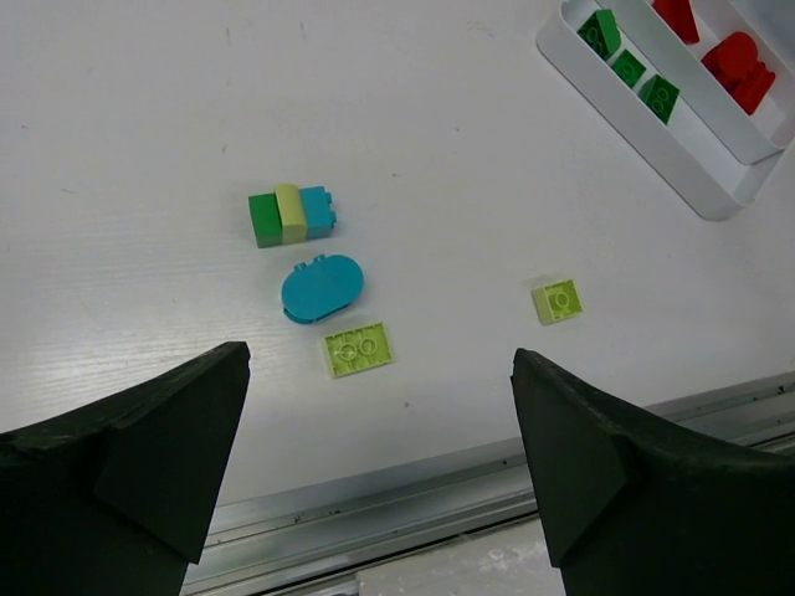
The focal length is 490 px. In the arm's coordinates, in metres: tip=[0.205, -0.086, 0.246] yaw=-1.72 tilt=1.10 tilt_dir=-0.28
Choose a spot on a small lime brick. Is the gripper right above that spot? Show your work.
Small lime brick: at (555, 301)
Spot straight below the gripper: (310, 384)
Offset right in the image: about 0.201 m
Offset up in the image: about 0.074 m
Image right, in the arm's axes = (cos(yaw), sin(yaw)) = (cos(-1.72), sin(-1.72)) = (-0.149, -0.989)
Image up, in the arm's axes = (-sin(yaw), cos(yaw)) = (0.989, -0.149)
Move = offset right * image right + offset up * image up = 0.201 * (-0.149, -0.989) + 0.074 * (0.989, -0.149) = (0.043, -0.210) m
Target = tip + move = (0.205, -0.086) + (0.043, -0.210) = (0.248, -0.296) m
Distance to move = sqrt(0.043^2 + (-0.210)^2) = 0.214 m
Lined up (within 0.02 m)? 0.214 >= 0.02, so no
